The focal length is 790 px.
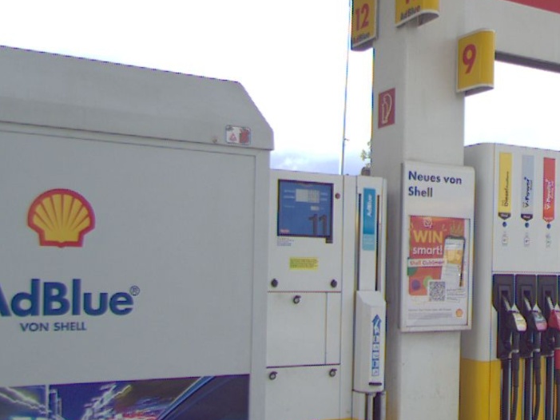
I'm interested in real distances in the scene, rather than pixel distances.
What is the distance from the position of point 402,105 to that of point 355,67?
0.31m

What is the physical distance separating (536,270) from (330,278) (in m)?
1.23

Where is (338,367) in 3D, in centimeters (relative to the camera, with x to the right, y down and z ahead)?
(30, 76, 397)

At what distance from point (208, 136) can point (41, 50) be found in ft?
2.36

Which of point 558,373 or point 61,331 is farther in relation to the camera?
point 558,373

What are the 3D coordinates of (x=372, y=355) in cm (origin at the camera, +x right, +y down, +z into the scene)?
(50, 76, 423)

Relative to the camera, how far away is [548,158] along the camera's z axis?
4471 mm

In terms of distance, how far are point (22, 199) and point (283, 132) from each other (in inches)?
44.8

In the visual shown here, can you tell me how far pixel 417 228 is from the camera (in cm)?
418

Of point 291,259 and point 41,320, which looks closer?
point 41,320

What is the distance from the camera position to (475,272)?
4.29 metres

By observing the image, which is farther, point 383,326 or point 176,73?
point 383,326

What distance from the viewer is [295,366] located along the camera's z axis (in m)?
3.87

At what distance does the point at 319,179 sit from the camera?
401 cm

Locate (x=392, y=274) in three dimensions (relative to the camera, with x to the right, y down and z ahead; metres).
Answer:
(0.59, 0.32, 4.06)

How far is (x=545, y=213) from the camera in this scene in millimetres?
4476

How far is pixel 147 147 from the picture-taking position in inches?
139

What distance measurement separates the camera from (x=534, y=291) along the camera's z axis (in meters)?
4.36

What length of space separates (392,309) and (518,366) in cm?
93

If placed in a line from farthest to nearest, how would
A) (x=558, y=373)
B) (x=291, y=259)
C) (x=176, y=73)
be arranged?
1. (x=558, y=373)
2. (x=291, y=259)
3. (x=176, y=73)

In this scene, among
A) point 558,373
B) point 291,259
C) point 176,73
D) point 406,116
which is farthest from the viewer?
point 558,373

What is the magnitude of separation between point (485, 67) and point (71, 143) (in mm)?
2065

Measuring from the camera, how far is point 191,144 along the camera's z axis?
11.8ft
